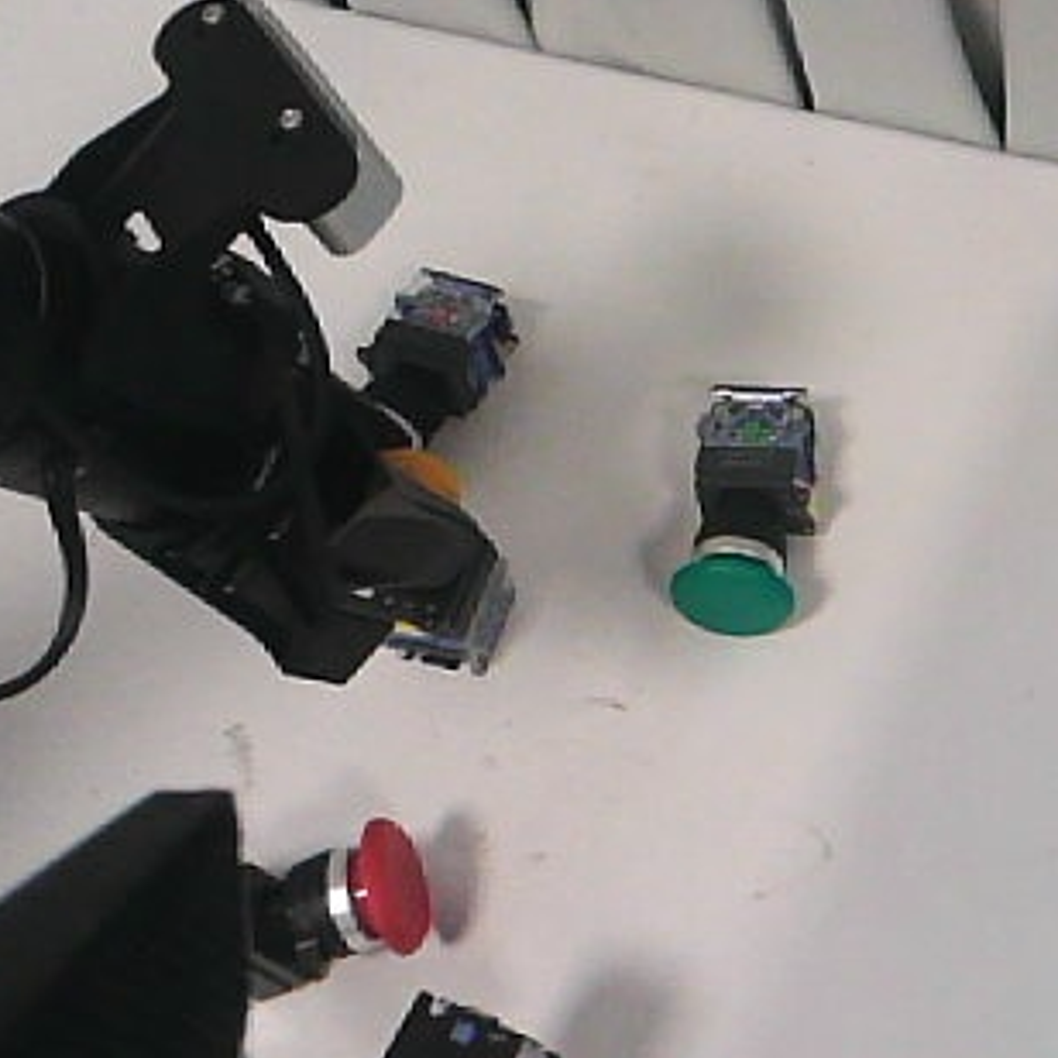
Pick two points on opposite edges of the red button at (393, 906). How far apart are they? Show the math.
Actual size ≈ 3.6 cm
Opposite edges: (372, 823), (405, 953)
Size in the image = √((405 − 372)² + (953 − 823)²) = 134 px
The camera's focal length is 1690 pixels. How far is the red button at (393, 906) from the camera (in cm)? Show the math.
Distance = focal length × actual size / size in the image = 1690 × 3.6 / 134 = 45.4 cm
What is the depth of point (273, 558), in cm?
40.1
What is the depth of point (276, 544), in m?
0.399
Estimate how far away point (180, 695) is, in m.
0.546
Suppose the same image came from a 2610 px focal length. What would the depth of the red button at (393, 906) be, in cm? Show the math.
Distance = focal length × actual size / size in the image = 2610 × 3.6 / 134 = 70.1 cm
